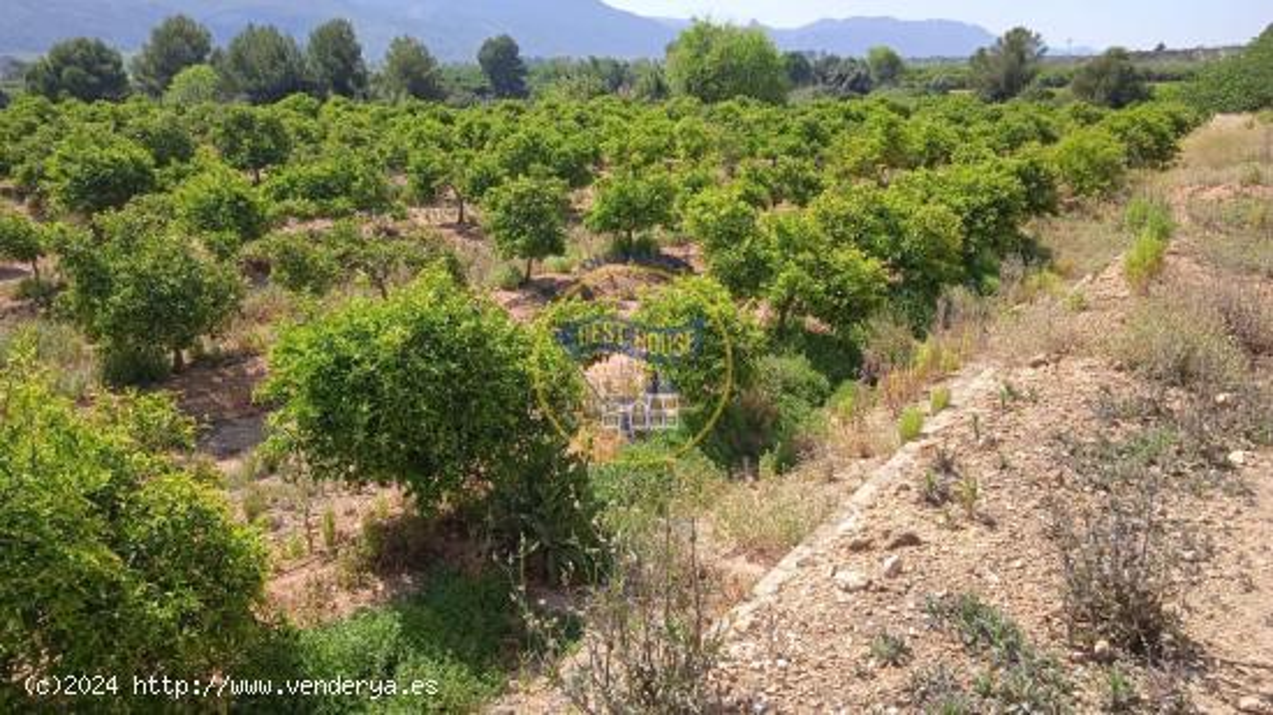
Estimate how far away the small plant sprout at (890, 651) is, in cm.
457.0
